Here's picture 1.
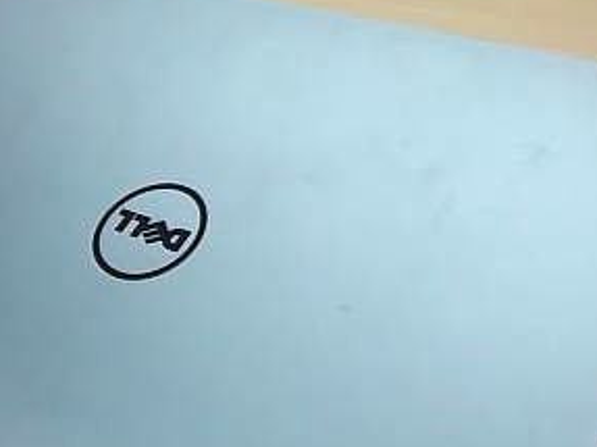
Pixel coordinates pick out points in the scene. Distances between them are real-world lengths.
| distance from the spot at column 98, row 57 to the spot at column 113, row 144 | 5.2 centimeters |
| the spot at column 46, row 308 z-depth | 30.9 centimeters |
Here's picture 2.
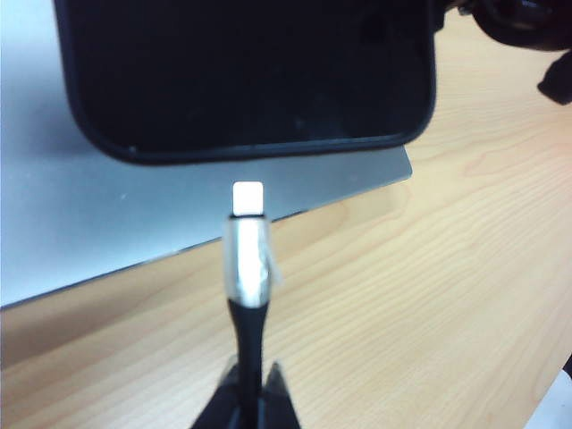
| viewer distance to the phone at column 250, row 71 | 7.9 centimeters |
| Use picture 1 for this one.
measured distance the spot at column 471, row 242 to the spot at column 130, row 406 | 11.1 centimeters |
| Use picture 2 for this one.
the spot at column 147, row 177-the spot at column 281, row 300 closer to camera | The spot at column 147, row 177 |
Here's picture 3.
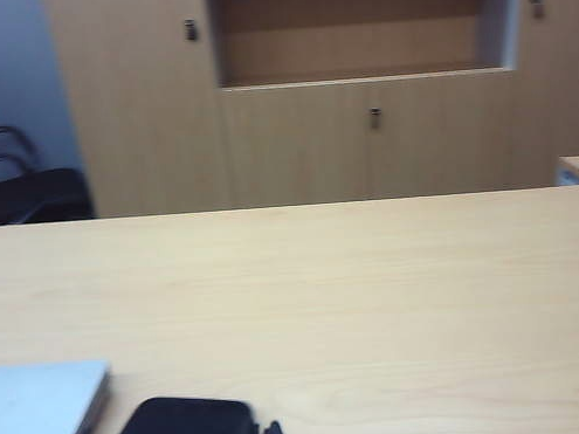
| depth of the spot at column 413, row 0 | 216.0 centimeters |
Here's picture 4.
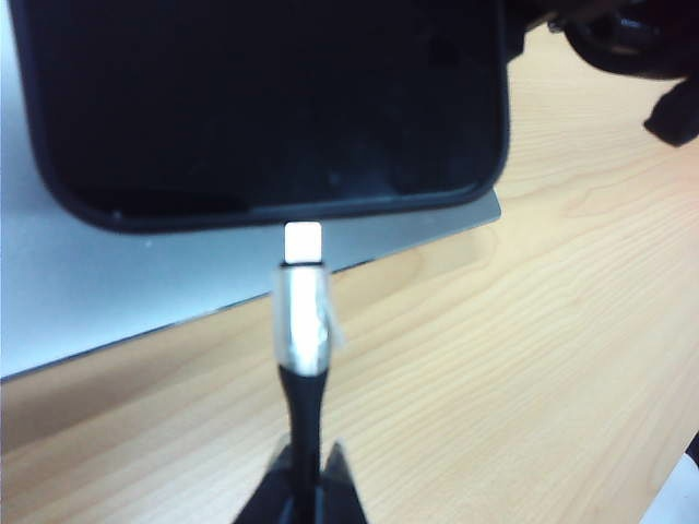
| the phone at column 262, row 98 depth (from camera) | 7.5 centimeters |
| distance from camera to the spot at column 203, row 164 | 7.2 centimeters |
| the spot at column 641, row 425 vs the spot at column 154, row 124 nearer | The spot at column 154, row 124 |
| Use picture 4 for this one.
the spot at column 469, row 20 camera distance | 8.9 centimeters |
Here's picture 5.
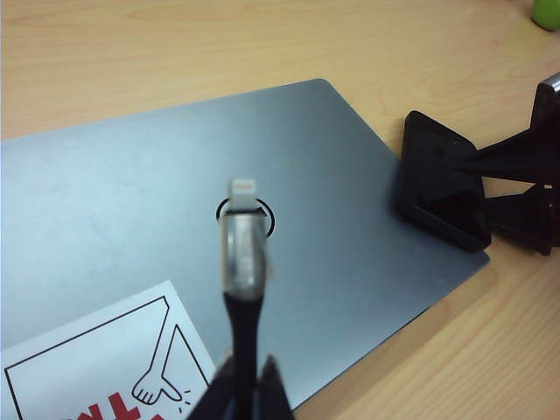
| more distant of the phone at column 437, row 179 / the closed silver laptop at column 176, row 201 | The phone |
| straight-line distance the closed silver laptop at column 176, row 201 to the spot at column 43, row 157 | 8.6 centimeters |
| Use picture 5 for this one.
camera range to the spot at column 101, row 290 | 21.3 centimeters |
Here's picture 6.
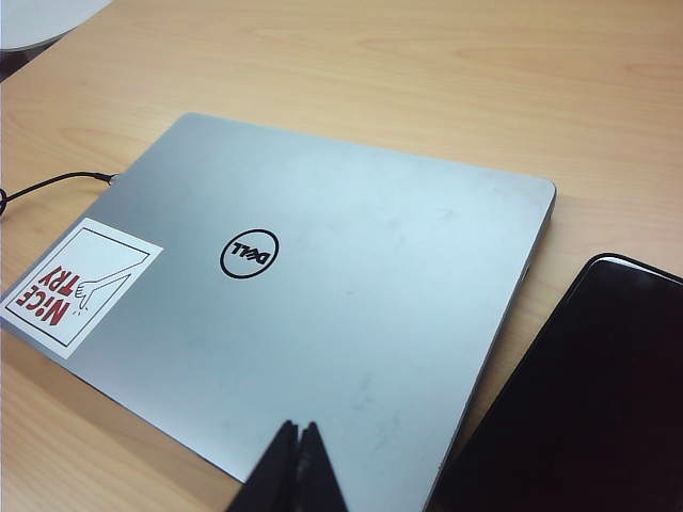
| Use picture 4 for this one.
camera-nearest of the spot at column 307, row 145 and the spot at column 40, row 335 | The spot at column 307, row 145 |
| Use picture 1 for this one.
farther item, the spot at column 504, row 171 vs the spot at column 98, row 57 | The spot at column 98, row 57 |
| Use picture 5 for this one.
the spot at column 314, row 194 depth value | 29.9 centimeters |
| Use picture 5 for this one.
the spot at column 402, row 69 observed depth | 48.9 centimeters |
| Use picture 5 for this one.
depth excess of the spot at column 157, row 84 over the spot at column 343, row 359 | 12.0 centimeters |
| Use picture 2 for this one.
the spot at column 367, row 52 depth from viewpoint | 8.9 centimeters |
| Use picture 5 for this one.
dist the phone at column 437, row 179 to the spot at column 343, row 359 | 17.9 centimeters |
